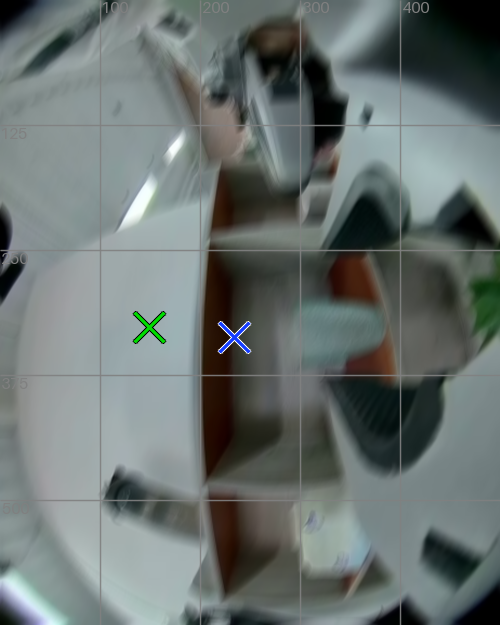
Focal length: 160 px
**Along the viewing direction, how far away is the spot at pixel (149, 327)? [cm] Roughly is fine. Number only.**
33

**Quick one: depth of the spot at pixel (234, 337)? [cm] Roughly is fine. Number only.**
30

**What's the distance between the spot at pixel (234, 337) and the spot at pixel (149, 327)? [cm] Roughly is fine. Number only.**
20

